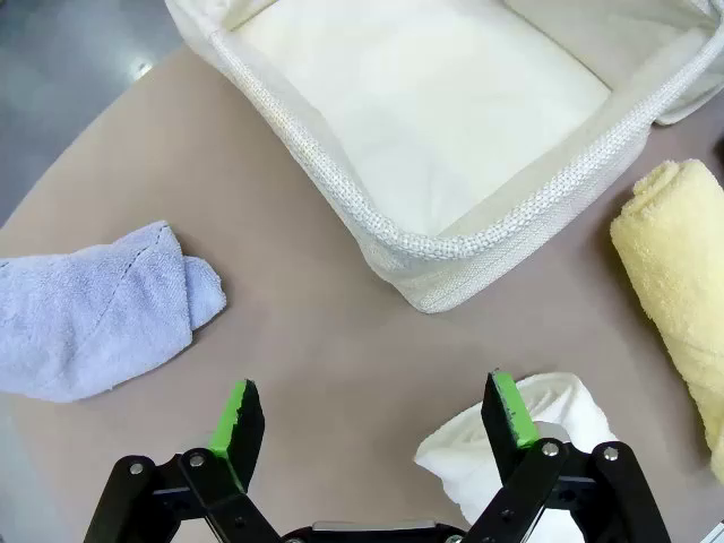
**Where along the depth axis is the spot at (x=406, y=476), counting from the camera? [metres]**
0.234

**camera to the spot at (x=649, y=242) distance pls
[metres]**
0.177

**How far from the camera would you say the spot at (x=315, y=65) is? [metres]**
0.268

